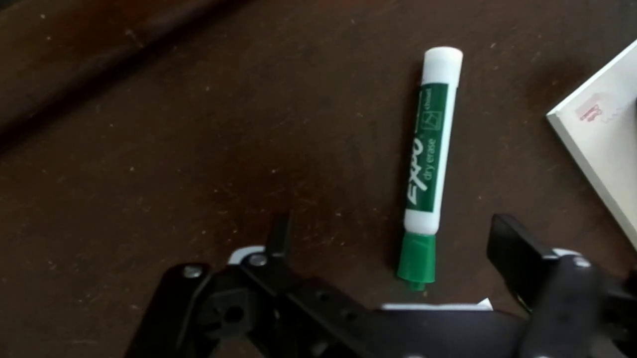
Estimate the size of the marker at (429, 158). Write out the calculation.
True size ≈ 12.1 cm
Endpoints: (413, 288), (444, 46)
Apparent size = √((444 - 413)² + (288 - 46)²) = 244 px
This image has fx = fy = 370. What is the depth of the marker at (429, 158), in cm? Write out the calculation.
Distance = focal length · true size / apparent size = 370 · 12.1 / 244 = 18.3 cm
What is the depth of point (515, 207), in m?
0.21
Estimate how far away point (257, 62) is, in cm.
18.1
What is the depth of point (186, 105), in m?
0.18
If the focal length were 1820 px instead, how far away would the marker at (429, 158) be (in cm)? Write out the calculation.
Distance = focal length · true size / apparent size = 1820 · 12.1 / 244 = 90.3 cm
